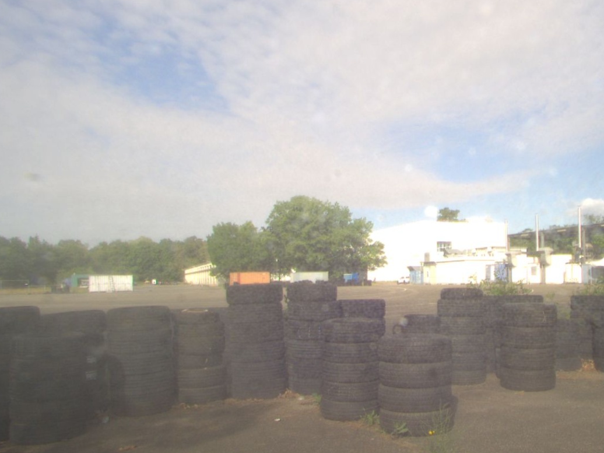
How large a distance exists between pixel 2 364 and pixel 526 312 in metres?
5.64

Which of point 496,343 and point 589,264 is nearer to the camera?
point 496,343

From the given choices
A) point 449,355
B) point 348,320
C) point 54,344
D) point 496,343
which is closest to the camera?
point 449,355

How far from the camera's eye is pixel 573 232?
238 ft

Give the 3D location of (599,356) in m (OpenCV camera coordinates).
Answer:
(4.39, 1.83, 7.84)

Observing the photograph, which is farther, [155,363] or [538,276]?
[538,276]

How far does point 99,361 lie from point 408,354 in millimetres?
3427

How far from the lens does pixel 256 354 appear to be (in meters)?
6.75

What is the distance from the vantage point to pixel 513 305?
7057 millimetres

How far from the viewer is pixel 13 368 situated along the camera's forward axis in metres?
5.46

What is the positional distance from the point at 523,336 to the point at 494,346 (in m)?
1.34

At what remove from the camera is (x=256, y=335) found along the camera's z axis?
6763 millimetres

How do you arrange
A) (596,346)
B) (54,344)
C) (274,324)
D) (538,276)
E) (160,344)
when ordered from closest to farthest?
(54,344)
(160,344)
(274,324)
(596,346)
(538,276)

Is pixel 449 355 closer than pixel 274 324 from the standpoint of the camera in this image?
Yes

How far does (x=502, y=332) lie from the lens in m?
7.11

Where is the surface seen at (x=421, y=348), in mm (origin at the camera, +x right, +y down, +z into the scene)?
(1033, 1008, 4779)

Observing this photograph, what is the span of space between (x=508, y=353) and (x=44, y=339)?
16.6ft

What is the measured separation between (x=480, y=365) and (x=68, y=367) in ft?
15.3

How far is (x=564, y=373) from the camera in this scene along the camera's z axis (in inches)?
313

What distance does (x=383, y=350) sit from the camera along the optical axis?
4957mm

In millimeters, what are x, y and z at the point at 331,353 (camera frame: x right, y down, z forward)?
(297, 1185, 5525)

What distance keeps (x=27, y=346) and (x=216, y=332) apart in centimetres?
196

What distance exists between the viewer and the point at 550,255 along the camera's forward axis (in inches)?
2813
